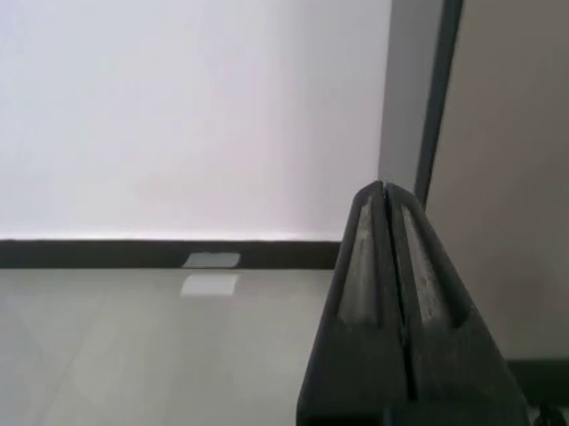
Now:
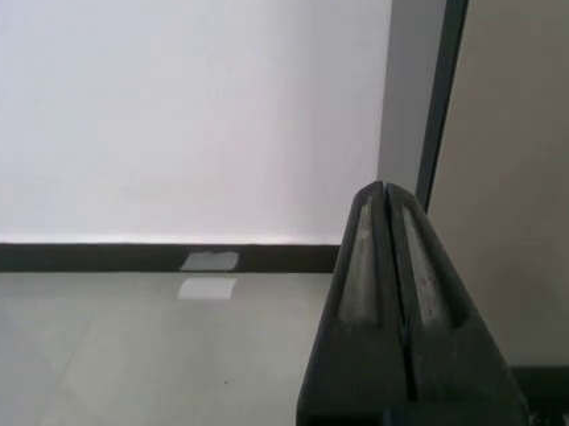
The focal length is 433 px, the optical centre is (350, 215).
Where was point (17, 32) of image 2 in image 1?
[21, 31]
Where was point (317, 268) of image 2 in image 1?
[320, 264]
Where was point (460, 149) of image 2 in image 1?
[457, 144]
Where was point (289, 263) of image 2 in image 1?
[291, 259]
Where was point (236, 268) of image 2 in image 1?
[239, 265]
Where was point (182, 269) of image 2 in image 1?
[185, 266]
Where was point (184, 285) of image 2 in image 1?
[186, 281]
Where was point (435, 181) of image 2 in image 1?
[432, 175]
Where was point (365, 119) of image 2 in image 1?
[364, 116]
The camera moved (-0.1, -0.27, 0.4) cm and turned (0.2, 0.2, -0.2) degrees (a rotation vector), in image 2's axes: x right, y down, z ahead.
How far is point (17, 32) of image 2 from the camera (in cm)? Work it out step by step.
Same point in image 1: (21, 31)
Lens distortion: small
Without the rotation = (21, 31) rotated by (-0.2, -0.2, 0.2) degrees = (20, 31)
Disparity in x = 20 − 17 = 3 px, too small to triangulate
Depth ≈ 37.4 cm
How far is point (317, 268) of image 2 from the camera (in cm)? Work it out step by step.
Same point in image 1: (320, 264)
Lens distortion: small
Without the rotation = (320, 264) rotated by (-0.2, -0.2, 0.2) degrees = (318, 265)
Disparity in y = 265 − 268 = -3 px, too small to triangulate
Depth ≈ 57.4 cm
